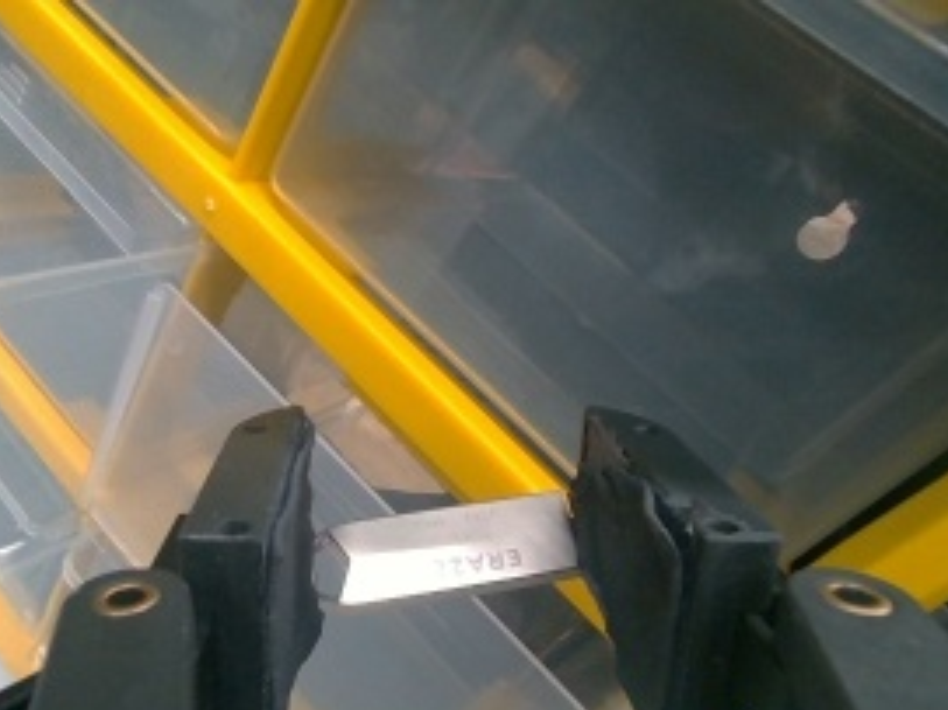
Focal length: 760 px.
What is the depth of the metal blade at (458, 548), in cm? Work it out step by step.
Actual span ≈ 3.0 cm
Edges: (328, 566), (567, 534)
Span in the image = sqrt((567 - 328)^2 + (566 - 534)^2) = 241 px
Distance = focal length * actual span / span in the image = 760 * 3.0 / 241 = 9.5 cm
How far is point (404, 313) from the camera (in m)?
0.138
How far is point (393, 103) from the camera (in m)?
0.128
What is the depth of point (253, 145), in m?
0.143
